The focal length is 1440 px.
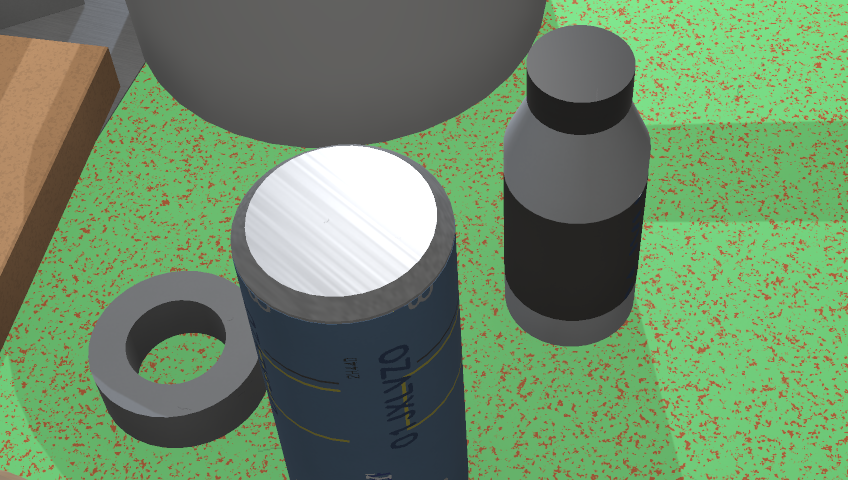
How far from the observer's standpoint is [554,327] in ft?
1.517

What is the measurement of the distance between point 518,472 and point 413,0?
0.158 m

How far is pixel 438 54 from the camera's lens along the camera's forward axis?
0.502 metres

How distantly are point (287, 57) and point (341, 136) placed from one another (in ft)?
0.144

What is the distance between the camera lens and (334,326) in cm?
32.4

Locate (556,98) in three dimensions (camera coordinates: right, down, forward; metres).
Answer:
(0.036, -0.038, 0.389)

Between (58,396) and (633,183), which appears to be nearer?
(633,183)

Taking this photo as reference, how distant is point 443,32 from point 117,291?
0.143 m

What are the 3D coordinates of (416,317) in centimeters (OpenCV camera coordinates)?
(-0.2, 1.8, 33.2)

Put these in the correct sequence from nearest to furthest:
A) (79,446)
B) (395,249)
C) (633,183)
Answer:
(395,249)
(633,183)
(79,446)

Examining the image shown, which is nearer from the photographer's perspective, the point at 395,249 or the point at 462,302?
the point at 395,249

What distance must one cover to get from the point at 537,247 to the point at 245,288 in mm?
126

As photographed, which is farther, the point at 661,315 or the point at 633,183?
the point at 661,315

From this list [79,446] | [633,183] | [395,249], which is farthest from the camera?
[79,446]

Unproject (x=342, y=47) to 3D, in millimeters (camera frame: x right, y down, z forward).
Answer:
(-27, -65, 485)

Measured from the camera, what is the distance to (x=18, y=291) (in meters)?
0.485

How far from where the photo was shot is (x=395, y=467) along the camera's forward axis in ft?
1.240

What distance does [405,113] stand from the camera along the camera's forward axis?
1.702ft

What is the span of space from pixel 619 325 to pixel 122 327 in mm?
161

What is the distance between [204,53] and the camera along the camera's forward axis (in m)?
0.502

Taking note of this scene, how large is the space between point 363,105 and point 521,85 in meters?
0.068

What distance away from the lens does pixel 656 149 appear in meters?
0.519

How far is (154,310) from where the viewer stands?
46.5 cm
